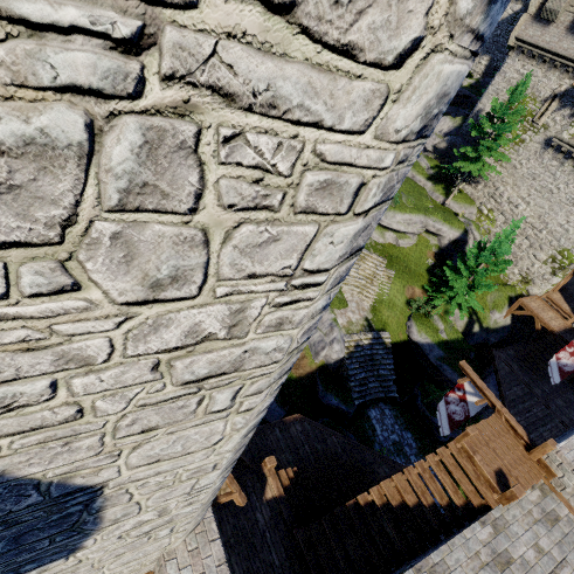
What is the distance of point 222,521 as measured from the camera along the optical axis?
10.5 metres

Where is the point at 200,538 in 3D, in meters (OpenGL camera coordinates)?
(-1.51, -4.35, -6.73)

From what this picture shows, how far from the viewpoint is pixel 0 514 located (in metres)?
2.94

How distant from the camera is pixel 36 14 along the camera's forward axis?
962 millimetres

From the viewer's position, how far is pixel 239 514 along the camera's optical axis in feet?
35.2

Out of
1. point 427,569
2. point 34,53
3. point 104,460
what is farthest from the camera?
point 427,569

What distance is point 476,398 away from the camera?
13.7 metres

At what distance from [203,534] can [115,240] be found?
6.93 metres

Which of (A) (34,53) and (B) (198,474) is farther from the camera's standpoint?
(B) (198,474)

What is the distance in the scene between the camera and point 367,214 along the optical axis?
2.30 m

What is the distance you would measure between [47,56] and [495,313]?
32.6 metres

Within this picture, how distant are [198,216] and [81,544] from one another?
4.48m

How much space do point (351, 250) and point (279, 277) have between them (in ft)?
1.93

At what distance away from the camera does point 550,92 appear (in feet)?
90.7

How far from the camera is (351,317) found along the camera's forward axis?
25352 mm

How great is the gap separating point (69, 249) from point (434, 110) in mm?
1926

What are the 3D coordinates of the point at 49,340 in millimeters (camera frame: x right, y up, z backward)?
(-1176, -261, -1850)

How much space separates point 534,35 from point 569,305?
20.7 metres

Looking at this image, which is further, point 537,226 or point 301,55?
point 537,226

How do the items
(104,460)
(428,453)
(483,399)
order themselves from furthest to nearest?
1. (428,453)
2. (483,399)
3. (104,460)

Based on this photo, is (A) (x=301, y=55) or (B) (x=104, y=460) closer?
(A) (x=301, y=55)

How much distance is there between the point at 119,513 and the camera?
410 cm

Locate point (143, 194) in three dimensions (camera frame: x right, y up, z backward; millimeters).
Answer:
(-584, 378, -1490)
